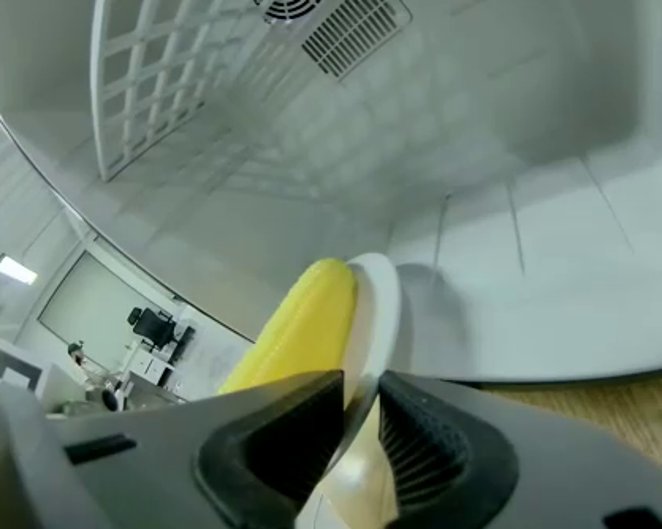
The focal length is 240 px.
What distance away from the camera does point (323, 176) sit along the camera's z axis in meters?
0.330

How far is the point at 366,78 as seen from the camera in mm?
206

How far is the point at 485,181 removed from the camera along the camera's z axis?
181 mm

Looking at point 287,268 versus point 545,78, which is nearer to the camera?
point 545,78

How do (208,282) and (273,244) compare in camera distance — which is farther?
(273,244)

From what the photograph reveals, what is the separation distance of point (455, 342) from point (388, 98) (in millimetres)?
237

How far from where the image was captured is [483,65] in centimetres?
14.9

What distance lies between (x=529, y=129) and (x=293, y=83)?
0.256 metres

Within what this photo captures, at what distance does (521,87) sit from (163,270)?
375 millimetres

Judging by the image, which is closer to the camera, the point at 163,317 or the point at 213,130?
the point at 213,130

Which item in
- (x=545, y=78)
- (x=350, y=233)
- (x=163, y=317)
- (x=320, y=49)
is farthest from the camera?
(x=163, y=317)

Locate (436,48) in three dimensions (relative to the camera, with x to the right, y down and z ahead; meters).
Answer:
(0.088, -0.196, 0.157)

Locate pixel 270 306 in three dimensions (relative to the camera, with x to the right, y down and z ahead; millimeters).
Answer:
(-70, 48, 271)

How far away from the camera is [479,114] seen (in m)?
0.184

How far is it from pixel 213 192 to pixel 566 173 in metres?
0.330

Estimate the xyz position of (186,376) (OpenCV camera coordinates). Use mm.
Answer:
(-2176, 1635, 3163)

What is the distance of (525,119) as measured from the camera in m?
0.163

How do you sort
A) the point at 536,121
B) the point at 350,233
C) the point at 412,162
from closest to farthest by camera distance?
1. the point at 536,121
2. the point at 412,162
3. the point at 350,233

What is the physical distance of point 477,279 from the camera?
13.9 cm

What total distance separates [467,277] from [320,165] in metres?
0.249

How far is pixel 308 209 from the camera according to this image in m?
0.331

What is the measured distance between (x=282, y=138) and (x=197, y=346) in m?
4.097

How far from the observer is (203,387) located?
2.575 m
